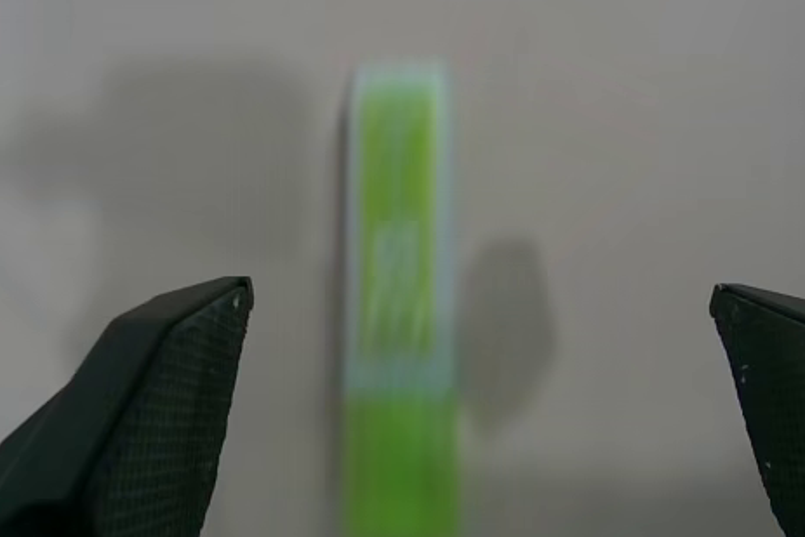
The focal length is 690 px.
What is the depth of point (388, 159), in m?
0.17
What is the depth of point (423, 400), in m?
0.16
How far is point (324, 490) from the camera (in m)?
0.15
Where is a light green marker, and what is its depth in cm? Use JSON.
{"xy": [399, 404], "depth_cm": 15.8}
